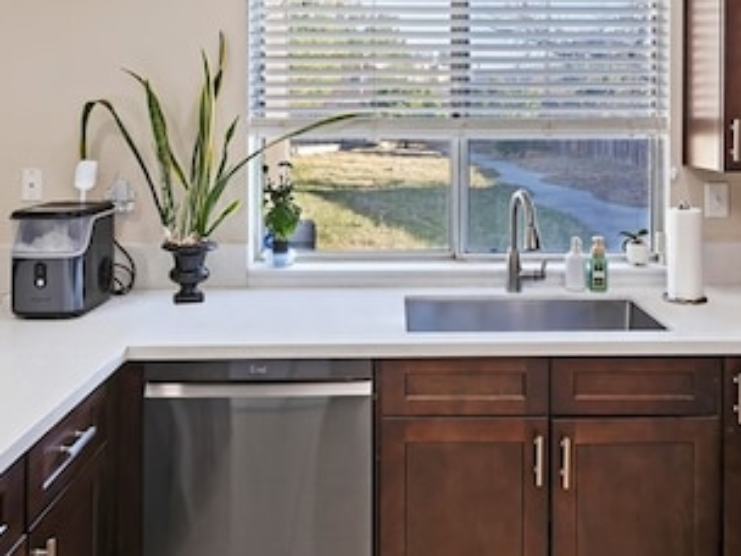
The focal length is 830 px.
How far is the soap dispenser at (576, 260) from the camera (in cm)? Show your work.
Edge pixels: (575, 235), (575, 291)
True size ~ 18.2 cm
Size in pixels = 291 - 235 = 56 px
Distance = focal length * true size / size in pixels = 830 * 18.2 / 56 = 269.8 cm
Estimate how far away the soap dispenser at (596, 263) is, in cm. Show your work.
Edge pixels: (596, 235), (598, 292)
True size ~ 18.6 cm
Size in pixels = sqrt((598 - 596)**2 + (292 - 235)**2) = 57 px
Distance = focal length * true size / size in pixels = 830 * 18.6 / 57 = 270.8 cm
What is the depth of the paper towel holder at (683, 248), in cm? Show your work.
Edge pixels: (685, 204), (685, 304)
True size ~ 31.0 cm
Size in pixels = 304 - 204 = 100 px
Distance = focal length * true size / size in pixels = 830 * 31.0 / 100 = 257.3 cm
